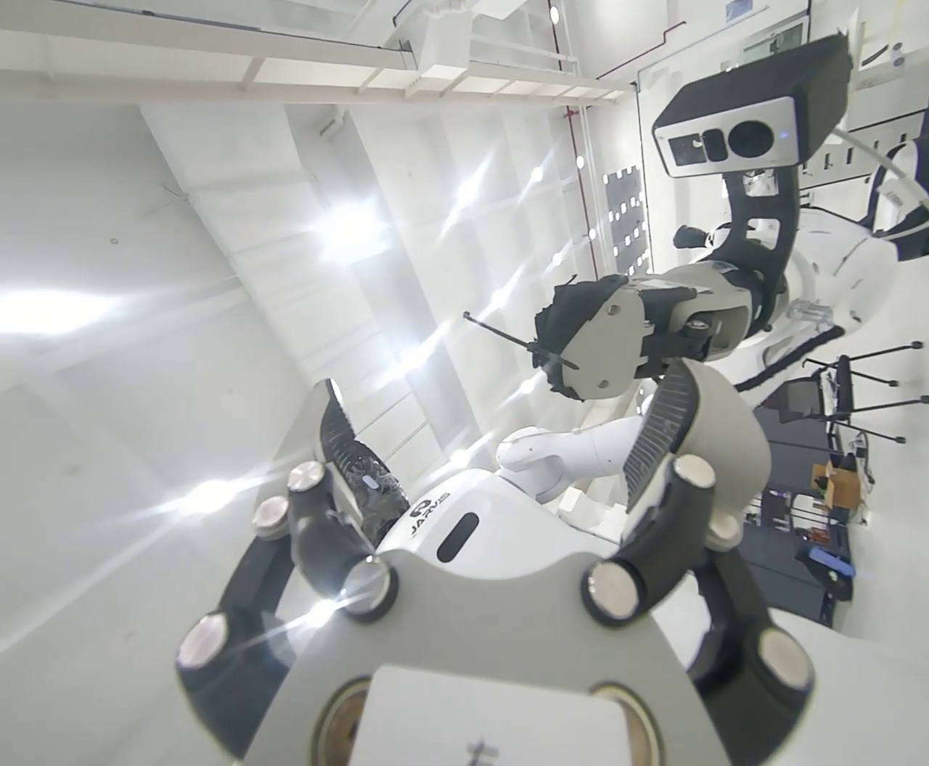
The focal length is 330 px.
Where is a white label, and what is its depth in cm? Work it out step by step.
Pixel: (421, 717)
Endpoints: (363, 715), (623, 715)
Size in the image = 623 - 363 = 260 px
True size ~ 3.5 cm
Depth = focal length * true size / size in the image = 330 * 3.5 / 260 = 4.4 cm
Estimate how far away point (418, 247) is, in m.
4.99
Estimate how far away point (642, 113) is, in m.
6.06
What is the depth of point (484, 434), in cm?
582.5
